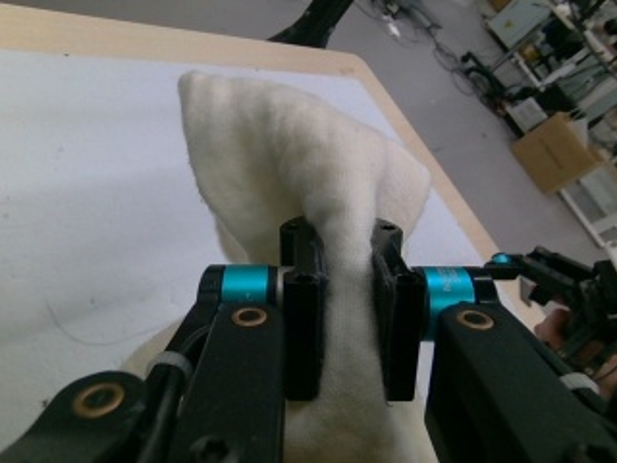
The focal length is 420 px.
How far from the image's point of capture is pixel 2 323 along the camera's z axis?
0.209 m

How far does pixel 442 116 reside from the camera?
102.72 inches

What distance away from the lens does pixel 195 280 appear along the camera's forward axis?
28.7 cm

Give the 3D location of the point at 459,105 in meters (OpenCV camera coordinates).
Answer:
(1.044, -0.873, 2.912)

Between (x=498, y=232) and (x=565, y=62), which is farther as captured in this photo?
(x=565, y=62)

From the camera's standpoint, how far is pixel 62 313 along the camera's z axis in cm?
22.8

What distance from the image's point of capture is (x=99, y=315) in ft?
0.783

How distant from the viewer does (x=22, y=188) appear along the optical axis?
0.249 m

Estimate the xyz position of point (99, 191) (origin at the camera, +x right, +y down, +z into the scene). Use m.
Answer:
(-0.142, -0.027, 0.278)

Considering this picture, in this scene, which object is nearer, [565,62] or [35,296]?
[35,296]

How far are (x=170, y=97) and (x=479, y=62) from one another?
356.1cm

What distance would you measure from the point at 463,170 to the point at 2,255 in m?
2.406

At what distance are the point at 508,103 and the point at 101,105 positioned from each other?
3550mm

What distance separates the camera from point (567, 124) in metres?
2.766

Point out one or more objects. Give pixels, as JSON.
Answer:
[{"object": "cream cloth", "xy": [303, 164]}]

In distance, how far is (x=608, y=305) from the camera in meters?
0.365

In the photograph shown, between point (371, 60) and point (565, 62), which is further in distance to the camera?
point (565, 62)

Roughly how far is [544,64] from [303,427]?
4430 mm
